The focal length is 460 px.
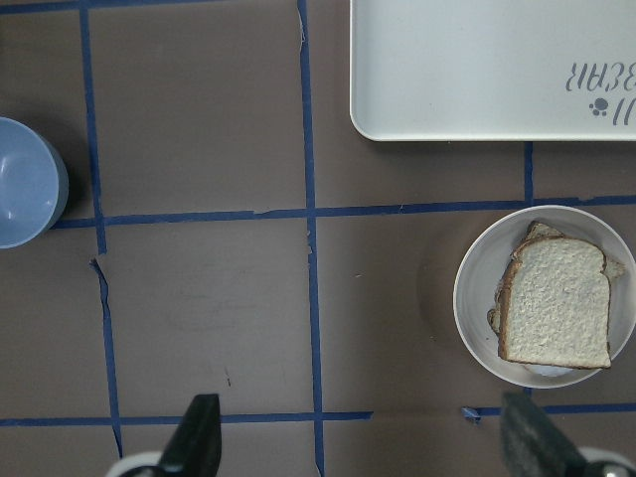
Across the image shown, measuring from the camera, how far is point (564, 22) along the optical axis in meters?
0.487

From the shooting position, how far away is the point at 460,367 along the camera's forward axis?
525 mm

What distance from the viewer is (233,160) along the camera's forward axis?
51.2cm

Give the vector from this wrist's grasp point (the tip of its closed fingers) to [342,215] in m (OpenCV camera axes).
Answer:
(0.012, -0.086, 0.354)

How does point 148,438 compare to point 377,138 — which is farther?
point 148,438

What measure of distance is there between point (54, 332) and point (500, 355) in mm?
501

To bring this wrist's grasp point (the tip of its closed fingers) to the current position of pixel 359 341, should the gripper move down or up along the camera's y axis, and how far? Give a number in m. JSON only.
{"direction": "down", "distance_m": 0.058}

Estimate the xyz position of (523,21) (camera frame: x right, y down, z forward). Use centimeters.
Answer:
(21.5, -23.3, 48.9)

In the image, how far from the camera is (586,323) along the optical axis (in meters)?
0.470

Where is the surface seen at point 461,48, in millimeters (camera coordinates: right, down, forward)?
(151, -206, 493)

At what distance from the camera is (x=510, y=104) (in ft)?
1.629

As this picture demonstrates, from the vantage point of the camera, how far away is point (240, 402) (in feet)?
1.764

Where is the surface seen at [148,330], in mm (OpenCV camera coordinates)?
(-199, 104, 533)

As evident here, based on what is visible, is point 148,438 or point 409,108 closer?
point 409,108

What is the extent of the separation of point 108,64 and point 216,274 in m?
0.260

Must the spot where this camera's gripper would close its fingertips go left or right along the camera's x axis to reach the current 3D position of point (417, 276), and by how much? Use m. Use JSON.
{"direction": "right", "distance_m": 0.097}

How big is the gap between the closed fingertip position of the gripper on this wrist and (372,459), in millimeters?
431

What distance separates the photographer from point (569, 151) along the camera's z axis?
501 mm

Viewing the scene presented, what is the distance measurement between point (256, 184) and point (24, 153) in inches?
10.15

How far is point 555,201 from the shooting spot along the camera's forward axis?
1.663 feet

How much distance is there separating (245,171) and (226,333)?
187 millimetres

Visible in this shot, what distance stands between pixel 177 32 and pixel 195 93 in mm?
68

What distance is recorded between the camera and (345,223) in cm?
51.5

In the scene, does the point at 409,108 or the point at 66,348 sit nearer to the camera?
the point at 409,108

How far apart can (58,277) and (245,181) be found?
0.245 meters
